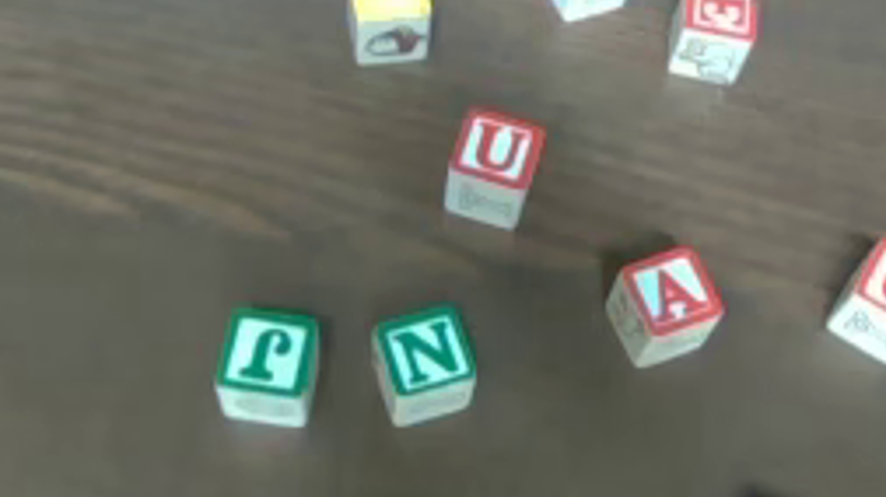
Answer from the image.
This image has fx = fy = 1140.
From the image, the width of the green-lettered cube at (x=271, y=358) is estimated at thirty-two millimetres.
